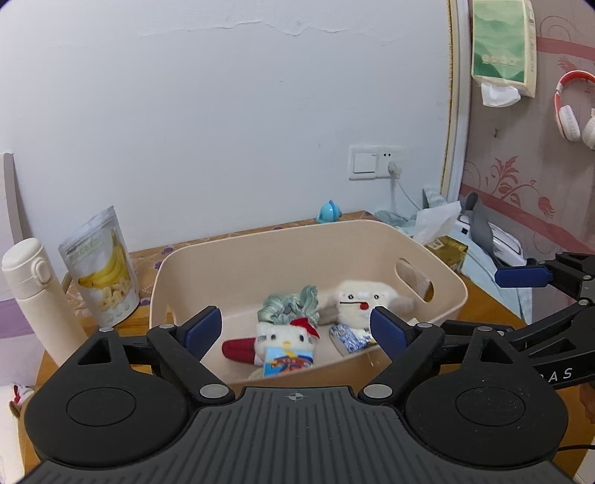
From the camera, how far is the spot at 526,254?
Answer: approximately 0.564m
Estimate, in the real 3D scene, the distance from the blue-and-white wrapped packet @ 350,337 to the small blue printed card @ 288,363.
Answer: approximately 0.099m
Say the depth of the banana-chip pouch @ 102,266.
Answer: approximately 0.324m
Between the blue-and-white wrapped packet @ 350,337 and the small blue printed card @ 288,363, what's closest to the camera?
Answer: the small blue printed card
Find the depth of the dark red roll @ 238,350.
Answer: approximately 0.294m
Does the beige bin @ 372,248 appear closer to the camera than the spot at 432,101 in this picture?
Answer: yes
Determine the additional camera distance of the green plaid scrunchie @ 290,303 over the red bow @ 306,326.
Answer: approximately 0.049m
